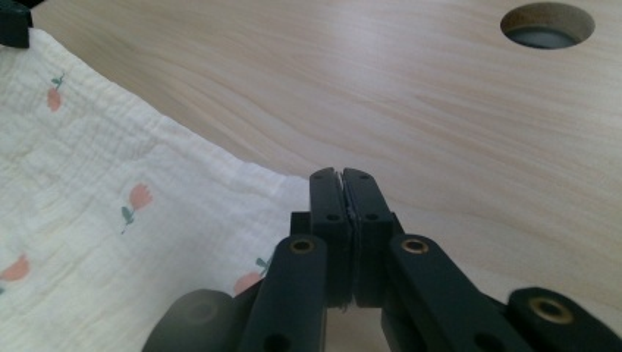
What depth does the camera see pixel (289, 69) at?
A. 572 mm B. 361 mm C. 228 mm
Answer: C.
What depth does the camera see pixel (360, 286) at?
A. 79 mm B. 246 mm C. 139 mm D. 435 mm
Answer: A.
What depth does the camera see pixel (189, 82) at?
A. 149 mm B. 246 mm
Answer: B.
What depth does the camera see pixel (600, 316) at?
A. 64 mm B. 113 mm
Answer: B.
